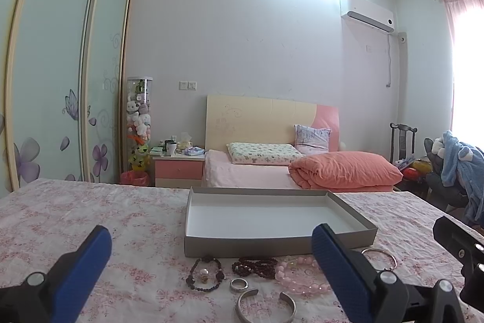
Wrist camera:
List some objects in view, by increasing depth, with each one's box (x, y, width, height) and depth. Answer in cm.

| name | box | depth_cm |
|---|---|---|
| silver ring | [230, 278, 18, 14] | 27.0 |
| pink bead bracelet | [275, 257, 54, 38] | 28.5 |
| dark beaded bracelet | [232, 257, 46, 22] | 30.0 |
| gray rectangular tray | [184, 187, 193, 71] | 42.8 |
| green patterned pillow | [227, 142, 75, 24] | 205.1 |
| pink nightstand | [153, 153, 52, 36] | 216.9 |

